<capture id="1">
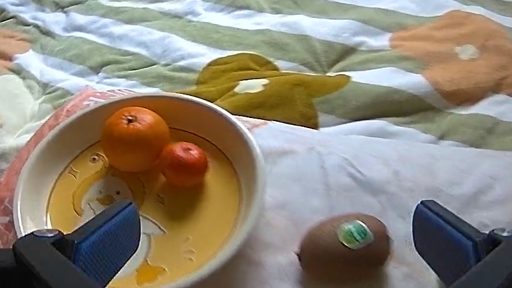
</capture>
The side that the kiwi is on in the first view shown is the right.
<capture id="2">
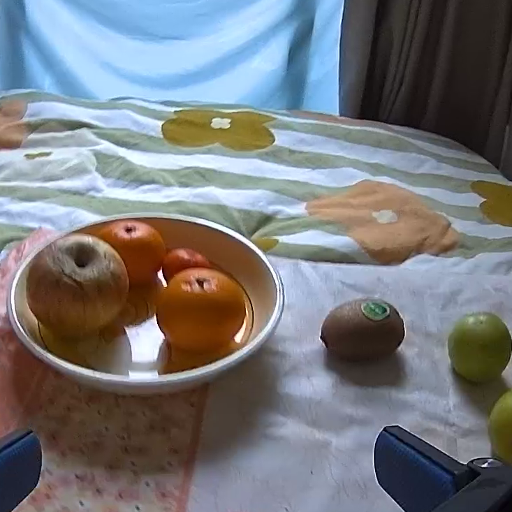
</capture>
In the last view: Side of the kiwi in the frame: right.
